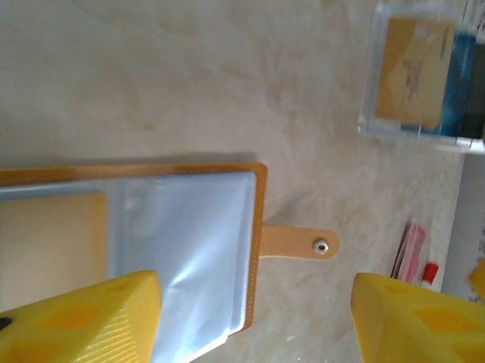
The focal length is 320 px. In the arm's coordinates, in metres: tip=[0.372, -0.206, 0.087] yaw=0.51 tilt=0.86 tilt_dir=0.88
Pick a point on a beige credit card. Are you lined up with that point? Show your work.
Beige credit card: at (419, 44)
Spot straight below the gripper: (148, 233)
Offset right in the picture ≈ 0.233 m
Offset up in the picture ≈ 0.109 m
Picture right, in the arm's axes = (cos(yaw), sin(yaw)) = (cos(0.51), sin(0.51)) = (0.873, 0.488)
Picture up, in the arm's axes = (-sin(yaw), cos(yaw)) = (-0.488, 0.873)
Move = offset right × picture right + offset up × picture up = 0.233 × (0.873, 0.488) + 0.109 × (-0.488, 0.873) = (0.150, 0.209) m
Goal = tip + move = (0.372, -0.206) + (0.150, 0.209) = (0.522, 0.003) m
Length of the move = √(0.150² + 0.209²) = 0.257 m
Lined up (within 0.02 m)? 0.257 ≥ 0.02, so no
